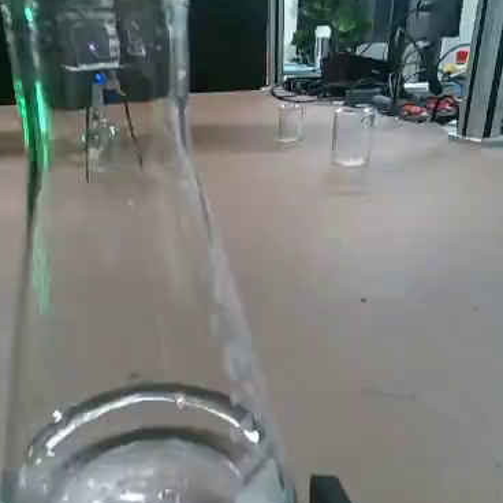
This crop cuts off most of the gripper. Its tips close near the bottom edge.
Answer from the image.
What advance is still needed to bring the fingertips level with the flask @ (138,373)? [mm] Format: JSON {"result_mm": 46}
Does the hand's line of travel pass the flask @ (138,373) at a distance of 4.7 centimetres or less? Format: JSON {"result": true}
